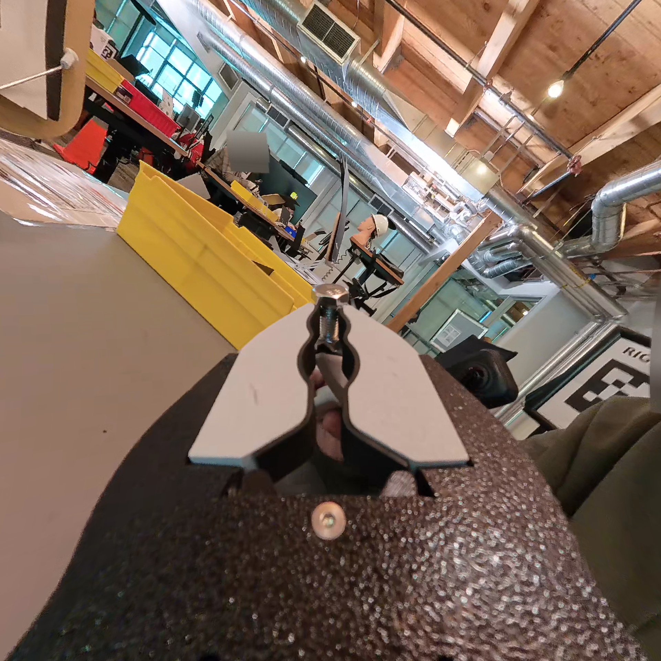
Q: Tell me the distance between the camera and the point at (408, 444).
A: 7 centimetres or so.
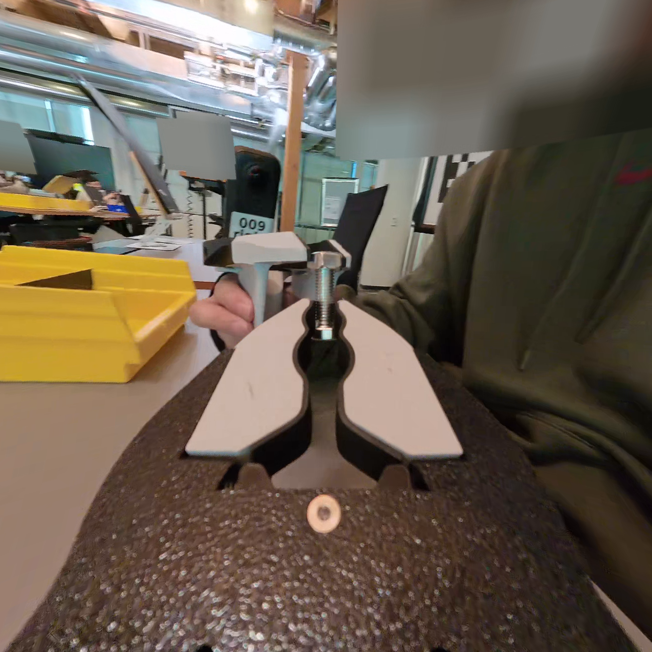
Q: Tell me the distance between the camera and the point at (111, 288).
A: 43 centimetres or so.
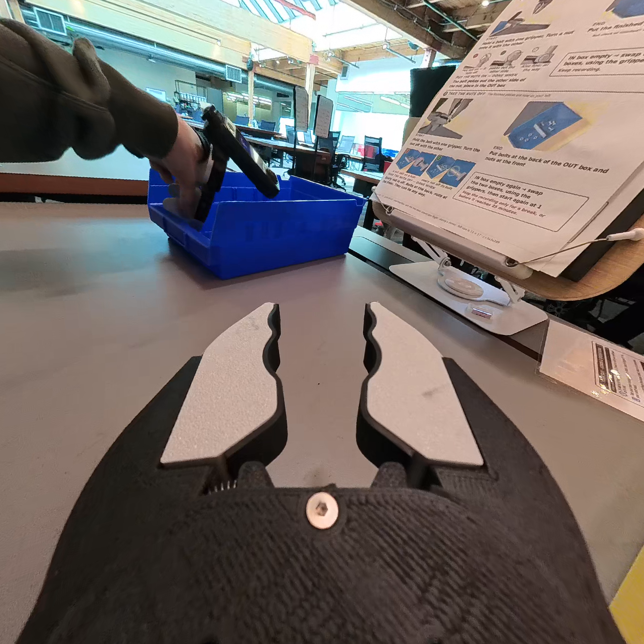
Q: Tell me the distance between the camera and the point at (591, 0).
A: 31 centimetres or so.
